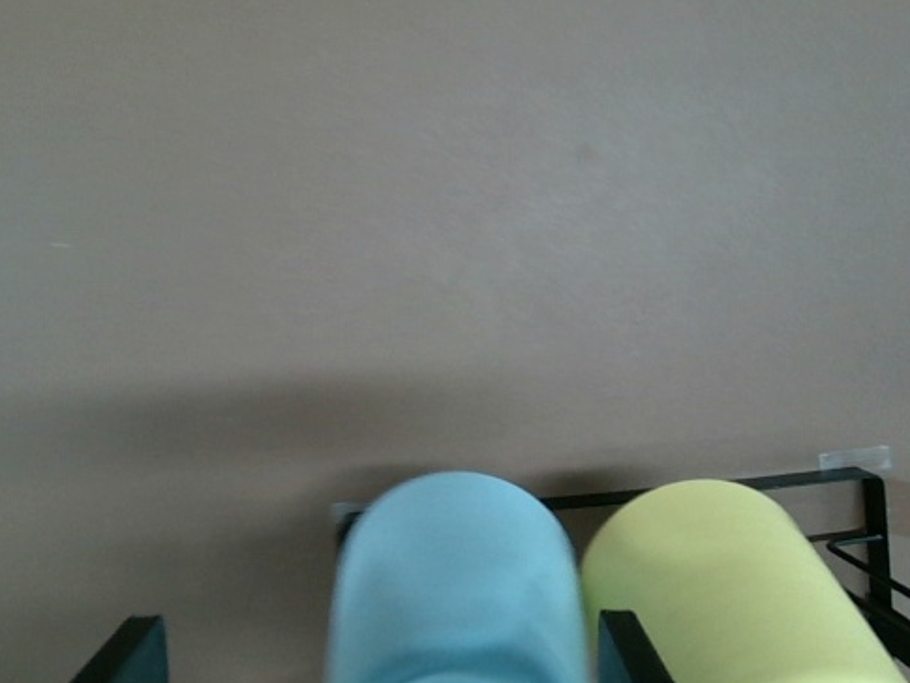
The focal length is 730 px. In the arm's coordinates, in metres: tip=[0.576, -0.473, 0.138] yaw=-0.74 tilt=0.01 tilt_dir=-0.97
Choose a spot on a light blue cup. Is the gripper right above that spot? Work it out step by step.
Light blue cup: pixel (455, 633)
Going straight down, the gripper lands at: (388, 607)
Gap right in the image: about 0.016 m
Gap up in the image: about -0.001 m
Image right, in the arm's axes = (cos(yaw), sin(yaw)) = (cos(-0.74), sin(-0.74)) = (0.738, -0.674)
Image up, in the arm's axes = (-sin(yaw), cos(yaw)) = (0.674, 0.738)
Move = gap right * image right + gap up * image up = 0.016 * (0.738, -0.674) + (-0.001) * (0.674, 0.738) = (0.011, -0.012) m
Goal = tip + move = (0.576, -0.473) + (0.011, -0.012) = (0.587, -0.485) m
Distance to move = sqrt(0.011^2 + (-0.012)^2) = 0.016 m
Lined up (within 0.02 m)? 0.016 < 0.02, so yes
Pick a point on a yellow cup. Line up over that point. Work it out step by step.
Yellow cup: pixel (755, 614)
Going straight down, the gripper lands at: (388, 607)
Gap right in the image: about 0.089 m
Gap up in the image: about -0.004 m
Image right, in the arm's axes = (cos(yaw), sin(yaw)) = (cos(-0.74), sin(-0.74)) = (0.738, -0.674)
Image up, in the arm's axes = (-sin(yaw), cos(yaw)) = (0.674, 0.738)
Move = gap right * image right + gap up * image up = 0.089 * (0.738, -0.674) + (-0.004) * (0.674, 0.738) = (0.063, -0.063) m
Goal = tip + move = (0.576, -0.473) + (0.063, -0.063) = (0.639, -0.536) m
Distance to move = sqrt(0.063^2 + (-0.063)^2) = 0.089 m
Already lined up (within 0.02 m)? 0.089 >= 0.02, so no
